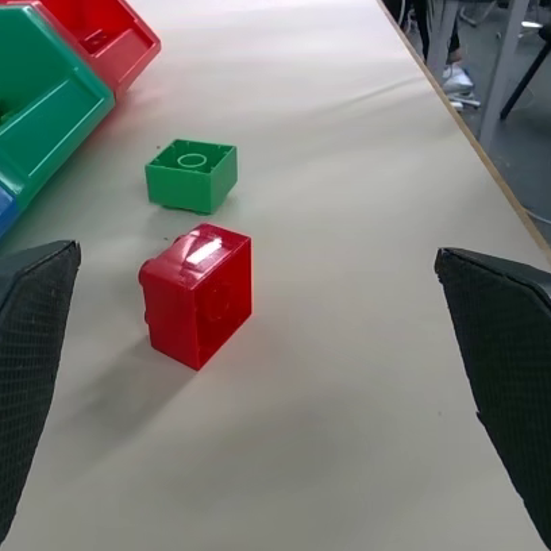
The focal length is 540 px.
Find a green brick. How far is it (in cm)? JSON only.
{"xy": [189, 174], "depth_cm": 24.3}
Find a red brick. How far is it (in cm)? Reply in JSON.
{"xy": [195, 296], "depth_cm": 15.3}
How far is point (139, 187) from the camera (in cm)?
27.2
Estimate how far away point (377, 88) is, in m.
0.379
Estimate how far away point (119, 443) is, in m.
0.145
